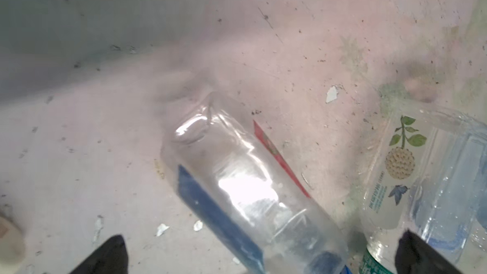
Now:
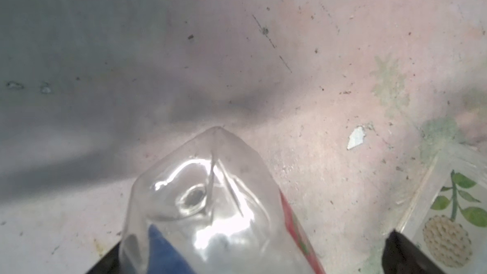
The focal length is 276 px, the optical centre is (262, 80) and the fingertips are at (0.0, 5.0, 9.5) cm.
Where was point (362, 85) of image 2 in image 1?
[333, 56]
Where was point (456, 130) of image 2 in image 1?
[405, 92]
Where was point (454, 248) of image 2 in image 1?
[404, 166]
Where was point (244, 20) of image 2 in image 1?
[252, 10]
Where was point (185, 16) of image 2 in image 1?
[216, 7]
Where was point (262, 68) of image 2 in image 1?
[265, 41]
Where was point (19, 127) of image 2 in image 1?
[115, 75]
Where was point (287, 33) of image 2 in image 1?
[280, 18]
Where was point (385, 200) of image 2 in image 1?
[357, 145]
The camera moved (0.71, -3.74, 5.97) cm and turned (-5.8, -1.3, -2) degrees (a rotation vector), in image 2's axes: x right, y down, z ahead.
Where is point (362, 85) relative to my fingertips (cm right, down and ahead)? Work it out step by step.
In image 1: (333, 56)
Lens distortion: small
Corrected for the turn = (333, 56) rotated by (5.8, 1.3, 2) degrees = (342, 30)
Disparity in y = 30 - 85 = -55 px
Pixels from centre = 30 - 80 = -50 px
Depth = (focal length * move down - pixels from centre * move ahead) / disparity = (276 * (-3.74) - (-50) * 5.97) / (-55) = (-1032.24 - (-298.5)) / (-55) = -733.74 / (-55) = 13.3 cm
Right of the camera = (x - centre x) * depth / focal length = (362 - 262) * 13.3 / 276 = 4.8 cm
Down from the camera = (y - centre y) * depth / focal length = (85 - 80) * 13.3 / 276 = 0.2 cm
Offset = (right, down, depth) - fingertips = (4.8, 0.2, 13.3) - (0.0, 5.0, 9.5) = (4.8, -4.8, 3.8) cm
Between the fingers? no
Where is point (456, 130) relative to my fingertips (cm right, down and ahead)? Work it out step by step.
In image 1: (405, 92)
Lens distortion: small
Corrected for the turn = (405, 92) rotated by (5.8, 1.3, 2) degrees = (413, 69)
Disparity in y = 69 - 130 = -61 px
Pixels from centre = 69 - 80 = -11 px
Depth = (focal length * move down - pixels from centre * move ahead) / disparity = (276 * (-3.74) - (-11) * 5.97) / (-61) = (-1032.24 - (-65.67)) / (-61) = -966.57 / (-61) = 15.8 cm
Right of the camera: about 11.1 cm
Down from the camera: about 2.6 cm
Offset = (right, down, depth) - fingertips = (11.1, 2.6, 15.8) - (0.0, 5.0, 9.5) = (11.1, -2.4, 6.3) cm
Between the fingers? no
